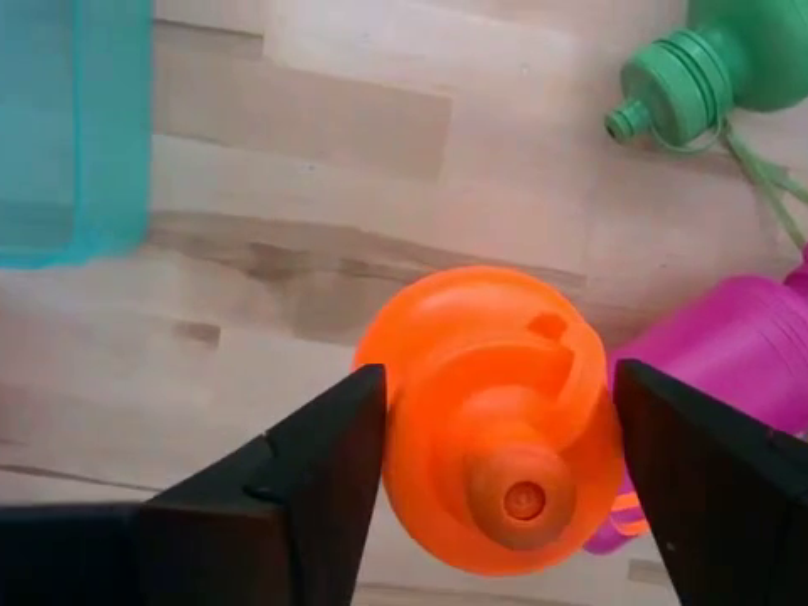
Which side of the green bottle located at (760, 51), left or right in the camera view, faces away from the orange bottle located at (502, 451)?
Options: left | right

right

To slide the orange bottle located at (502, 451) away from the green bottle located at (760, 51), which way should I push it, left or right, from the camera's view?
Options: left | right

left

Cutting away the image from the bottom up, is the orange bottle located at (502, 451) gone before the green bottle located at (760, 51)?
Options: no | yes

yes

